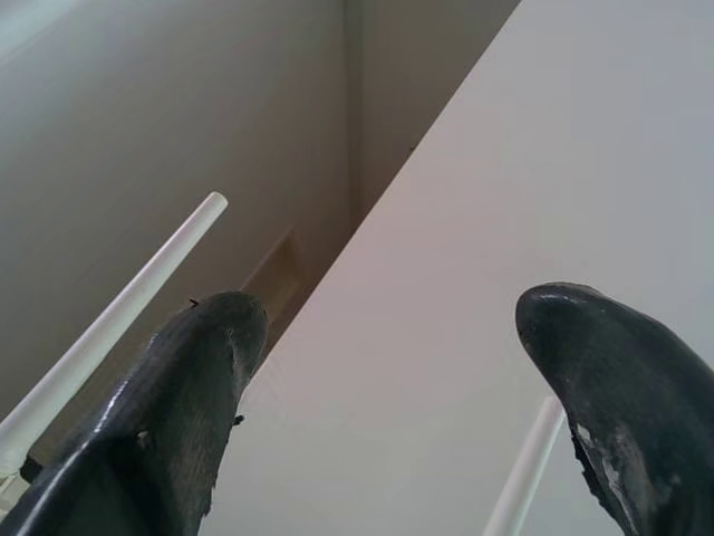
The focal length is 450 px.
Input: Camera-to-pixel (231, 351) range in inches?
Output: roughly 3.3 inches
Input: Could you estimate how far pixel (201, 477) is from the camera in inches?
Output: roughly 2.8 inches
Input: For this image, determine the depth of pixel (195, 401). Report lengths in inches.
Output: roughly 2.7 inches
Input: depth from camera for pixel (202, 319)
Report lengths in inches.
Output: roughly 3.1 inches
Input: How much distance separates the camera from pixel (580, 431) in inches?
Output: roughly 3.1 inches
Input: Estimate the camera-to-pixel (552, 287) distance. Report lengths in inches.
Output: roughly 3.5 inches
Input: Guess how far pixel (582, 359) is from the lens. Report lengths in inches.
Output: roughly 3.1 inches
